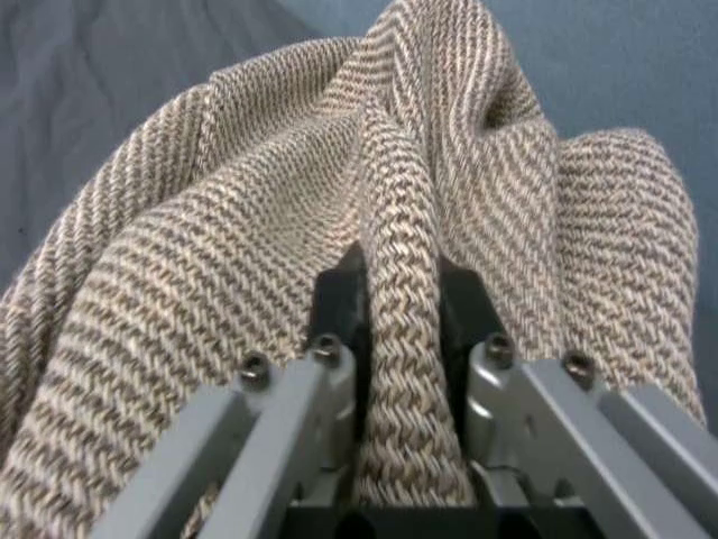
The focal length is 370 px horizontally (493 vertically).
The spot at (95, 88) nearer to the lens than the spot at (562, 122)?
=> Yes.
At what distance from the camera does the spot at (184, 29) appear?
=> 31.7 cm.
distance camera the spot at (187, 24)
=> 32.1 cm.
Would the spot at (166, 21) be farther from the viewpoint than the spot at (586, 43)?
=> Yes.
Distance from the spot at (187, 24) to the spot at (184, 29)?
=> 0.7 cm.
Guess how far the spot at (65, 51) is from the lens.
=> 27.2 cm.
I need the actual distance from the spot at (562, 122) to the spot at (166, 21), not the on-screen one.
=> 34.7 cm.
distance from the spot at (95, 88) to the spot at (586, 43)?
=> 36.4 cm.
